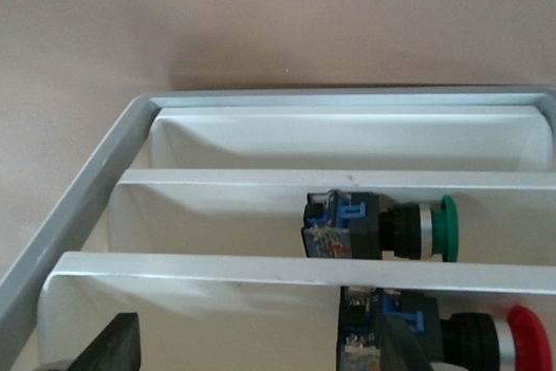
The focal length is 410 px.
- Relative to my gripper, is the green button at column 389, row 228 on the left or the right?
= right
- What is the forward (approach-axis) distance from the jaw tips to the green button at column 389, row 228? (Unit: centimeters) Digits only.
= 4.7
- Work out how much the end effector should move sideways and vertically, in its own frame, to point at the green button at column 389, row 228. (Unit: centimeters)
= 6.3 right, 3.4 up
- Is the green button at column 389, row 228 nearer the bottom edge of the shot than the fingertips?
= no
